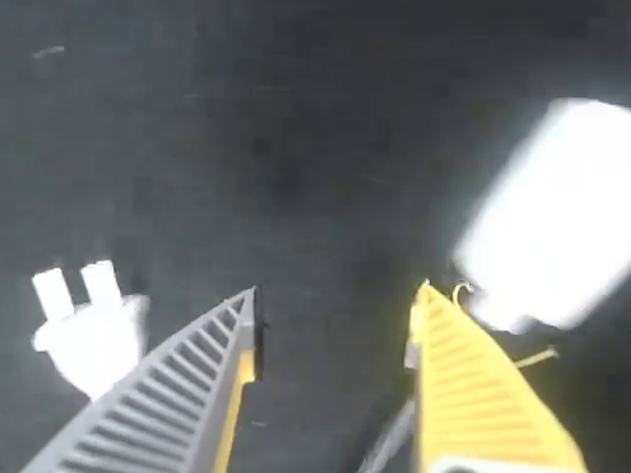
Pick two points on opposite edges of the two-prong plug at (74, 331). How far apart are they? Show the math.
Real size ≈ 3.0 cm
Edge pixels: (49, 357), (118, 286)
Size in pixels = √((118 − 49)² + (357 − 286)²) = 99 px
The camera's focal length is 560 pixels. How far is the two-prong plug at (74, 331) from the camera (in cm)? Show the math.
Distance from the camera = focal length × real size ÷ size in pixels = 560 × 3.0 ÷ 99 = 17.0 cm
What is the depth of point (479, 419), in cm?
8.9
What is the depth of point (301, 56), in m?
0.145
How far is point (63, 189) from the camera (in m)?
0.153
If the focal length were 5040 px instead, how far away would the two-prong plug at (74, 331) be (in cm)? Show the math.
Distance from the camera = focal length × real size ÷ size in pixels = 5040 × 3.0 ÷ 99 = 152.7 cm
